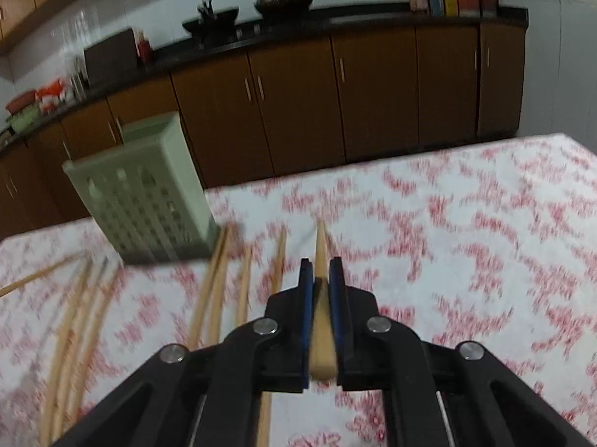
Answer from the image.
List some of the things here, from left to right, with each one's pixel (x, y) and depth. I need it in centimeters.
1. wooden cabinet: [91, 130]; 121.3 cm
2. green plastic basket: [145, 193]; 24.6 cm
3. wooden cabinet: [220, 110]; 131.2 cm
4. wooden cabinet: [295, 84]; 130.5 cm
5. wooden cabinet: [377, 80]; 134.4 cm
6. wooden cabinet: [447, 56]; 130.7 cm
7. wooden cabinet: [502, 47]; 128.8 cm

